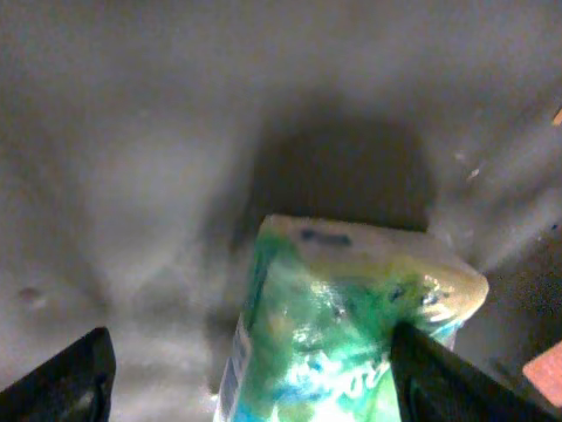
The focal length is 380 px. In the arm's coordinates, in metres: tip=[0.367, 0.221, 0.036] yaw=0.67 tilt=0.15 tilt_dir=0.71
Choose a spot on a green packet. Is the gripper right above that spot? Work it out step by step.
Green packet: pixel (345, 277)
Going straight down, the gripper lands at: (251, 346)
Gap right in the image ≈ 0.018 m
Gap up in the image ≈ 0.026 m
Image right, in the arm's axes = (cos(yaw), sin(yaw)) = (cos(0.67), sin(0.67)) = (0.784, 0.621)
Image up, in the arm's axes = (-sin(yaw), cos(yaw)) = (-0.621, 0.784)
Move = gap right × image right + gap up × image up = 0.018 × (0.784, 0.621) + 0.026 × (-0.621, 0.784) = (-0.002, 0.032) m
Goal = tip + move = (0.367, 0.221) + (-0.002, 0.032) = (0.365, 0.253) m
Distance to move = √((-0.002)² + 0.032²) = 0.032 m
Lined up (within 0.02 m)? 0.032 ≥ 0.02, so no
